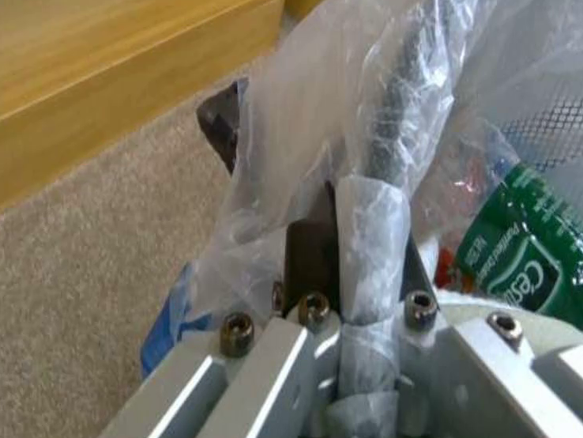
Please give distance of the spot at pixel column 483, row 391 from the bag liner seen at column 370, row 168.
52 mm
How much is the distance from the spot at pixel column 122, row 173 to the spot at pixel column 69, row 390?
188 mm
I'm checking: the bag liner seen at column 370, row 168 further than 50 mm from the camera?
yes
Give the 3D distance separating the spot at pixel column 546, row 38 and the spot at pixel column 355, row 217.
122 mm
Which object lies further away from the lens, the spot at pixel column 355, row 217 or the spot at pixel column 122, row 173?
the spot at pixel column 122, row 173
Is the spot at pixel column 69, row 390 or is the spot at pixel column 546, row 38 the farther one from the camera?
the spot at pixel column 69, row 390
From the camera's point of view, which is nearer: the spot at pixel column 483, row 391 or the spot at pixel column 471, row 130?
the spot at pixel column 483, row 391
